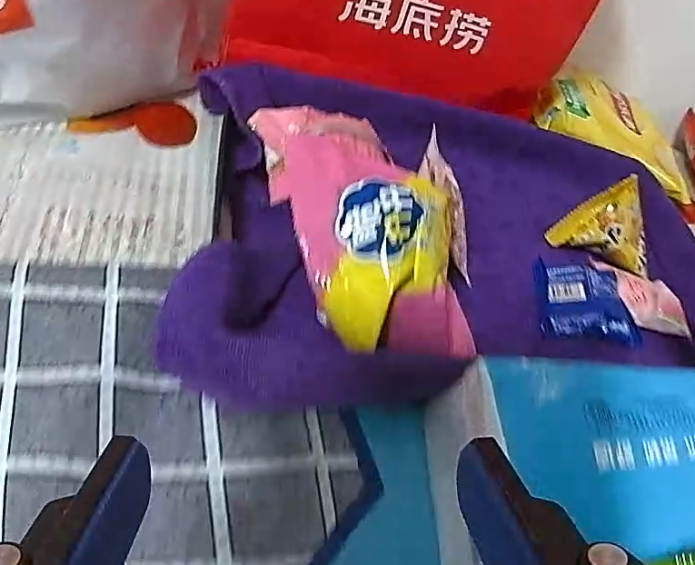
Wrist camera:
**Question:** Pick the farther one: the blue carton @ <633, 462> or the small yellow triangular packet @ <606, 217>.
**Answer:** small yellow triangular packet

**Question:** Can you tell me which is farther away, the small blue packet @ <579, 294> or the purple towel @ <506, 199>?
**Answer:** purple towel

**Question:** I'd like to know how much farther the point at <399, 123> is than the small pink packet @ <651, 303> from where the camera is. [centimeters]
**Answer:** 4.8

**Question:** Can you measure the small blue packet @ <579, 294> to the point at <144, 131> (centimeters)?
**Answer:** 27.4

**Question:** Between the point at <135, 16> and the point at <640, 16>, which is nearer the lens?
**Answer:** point at <135, 16>

